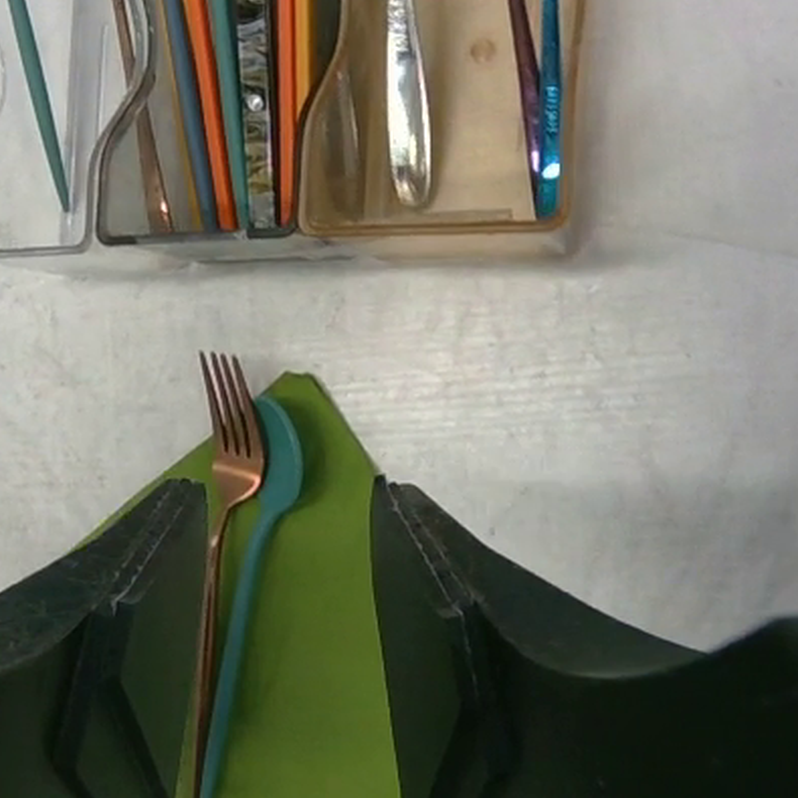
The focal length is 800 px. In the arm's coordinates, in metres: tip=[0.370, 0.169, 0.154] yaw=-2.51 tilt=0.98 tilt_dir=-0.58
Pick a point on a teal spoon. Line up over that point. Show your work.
Teal spoon: pixel (281, 485)
Going straight down, the gripper lands at: (479, 450)
Gap right in the picture ≈ -0.074 m
Gap up in the picture ≈ -0.015 m
Picture right, in the arm's axes = (cos(yaw), sin(yaw)) = (cos(-2.51), sin(-2.51)) = (-0.807, -0.590)
Picture up, in the arm's axes = (-sin(yaw), cos(yaw)) = (0.590, -0.807)
Move = gap right · picture right + gap up · picture up = -0.074 · (-0.807, -0.590) + (-0.015) · (0.590, -0.807) = (0.051, 0.056) m
Goal = tip + move = (0.370, 0.169) + (0.051, 0.056) = (0.421, 0.225) m
Distance to move = √(0.051² + 0.056²) = 0.076 m
Lined up to begin with (within 0.02 m)? 0.076 ≥ 0.02, so no
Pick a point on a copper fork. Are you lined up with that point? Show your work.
Copper fork: pixel (237, 431)
Going straight down, the gripper lands at: (479, 450)
Gap right in the picture ≈ -0.095 m
Gap up in the picture ≈ 0.006 m
Picture right, in the arm's axes = (cos(yaw), sin(yaw)) = (cos(-2.51), sin(-2.51)) = (-0.807, -0.590)
Picture up, in the arm's axes = (-sin(yaw), cos(yaw)) = (0.590, -0.807)
Move = gap right · picture right + gap up · picture up = -0.095 · (-0.807, -0.590) + 0.006 · (0.590, -0.807) = (0.080, 0.051) m
Goal = tip + move = (0.370, 0.169) + (0.080, 0.051) = (0.450, 0.220) m
Distance to move = √(0.080² + 0.051²) = 0.095 m
Lined up (within 0.02 m)? 0.095 ≥ 0.02, so no
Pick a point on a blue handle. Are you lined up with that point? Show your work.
Blue handle: pixel (227, 683)
Going straight down, the gripper lands at: (479, 450)
Gap right in the picture ≈ -0.099 m
Gap up in the picture ≈ -0.096 m
Picture right, in the arm's axes = (cos(yaw), sin(yaw)) = (cos(-2.51), sin(-2.51)) = (-0.807, -0.590)
Picture up, in the arm's axes = (-sin(yaw), cos(yaw)) = (0.590, -0.807)
Move = gap right · picture right + gap up · picture up = -0.099 · (-0.807, -0.590) + (-0.096) · (0.590, -0.807) = (0.023, 0.136) m
Goal = tip + move = (0.370, 0.169) + (0.023, 0.136) = (0.393, 0.305) m
Distance to move = √(0.023² + 0.136²) = 0.138 m
Lined up (within 0.02 m)? 0.138 ≥ 0.02, so no
